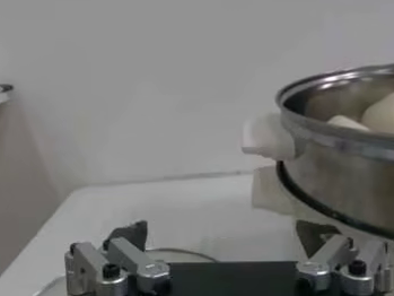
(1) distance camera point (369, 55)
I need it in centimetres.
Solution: Roughly 64.4 cm.
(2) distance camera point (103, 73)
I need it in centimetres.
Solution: Roughly 70.0 cm.
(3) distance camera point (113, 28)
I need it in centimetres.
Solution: Roughly 66.9 cm.
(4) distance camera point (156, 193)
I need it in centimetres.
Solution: Roughly 71.0 cm.
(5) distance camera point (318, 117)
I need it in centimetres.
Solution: Roughly 42.7 cm.
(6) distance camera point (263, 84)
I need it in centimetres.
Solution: Roughly 68.0 cm.
